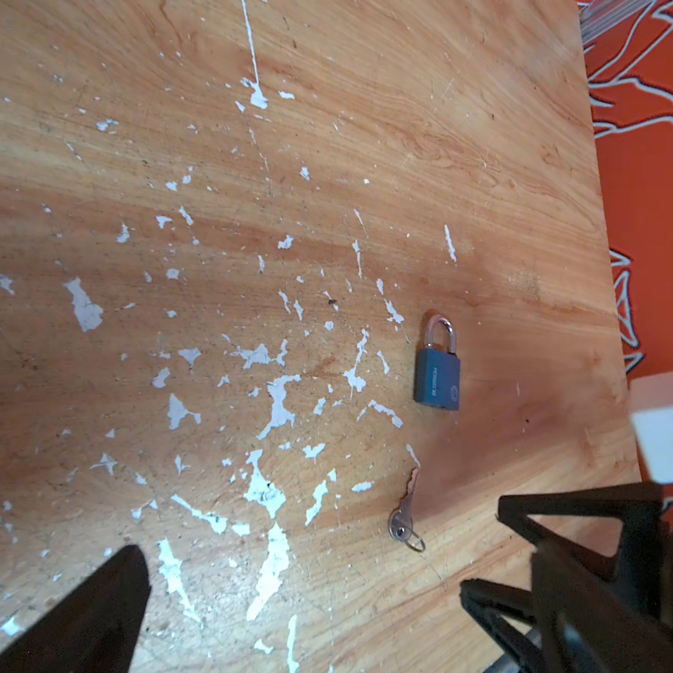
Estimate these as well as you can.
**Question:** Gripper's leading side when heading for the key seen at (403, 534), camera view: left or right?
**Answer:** Right.

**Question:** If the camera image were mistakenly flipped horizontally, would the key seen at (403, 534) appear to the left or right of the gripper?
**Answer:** Left.

